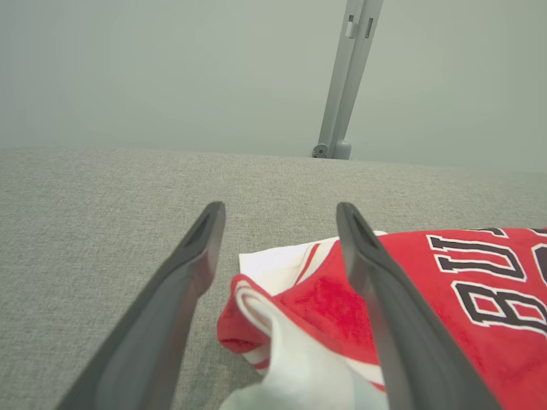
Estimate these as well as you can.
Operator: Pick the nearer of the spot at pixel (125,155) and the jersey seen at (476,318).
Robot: The jersey seen at (476,318).
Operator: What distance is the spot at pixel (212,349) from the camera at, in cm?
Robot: 15.3 cm.
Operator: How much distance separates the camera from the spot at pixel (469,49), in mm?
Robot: 555 mm.
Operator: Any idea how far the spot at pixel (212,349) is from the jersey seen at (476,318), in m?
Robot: 0.148 m.
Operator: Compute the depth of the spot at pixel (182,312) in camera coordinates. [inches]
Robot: 2.8 in.
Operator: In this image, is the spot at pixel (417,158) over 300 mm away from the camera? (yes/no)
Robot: Yes.
